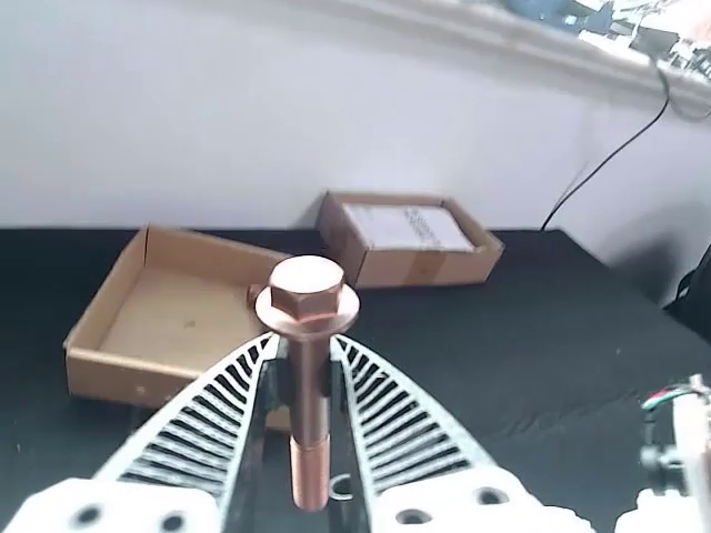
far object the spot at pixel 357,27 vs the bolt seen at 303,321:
spot at pixel 357,27
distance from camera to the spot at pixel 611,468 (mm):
430
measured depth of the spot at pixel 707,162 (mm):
1008
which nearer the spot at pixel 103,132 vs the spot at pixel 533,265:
spot at pixel 103,132
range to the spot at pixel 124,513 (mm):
71
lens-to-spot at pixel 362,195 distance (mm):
720
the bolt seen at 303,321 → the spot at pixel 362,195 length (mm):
617
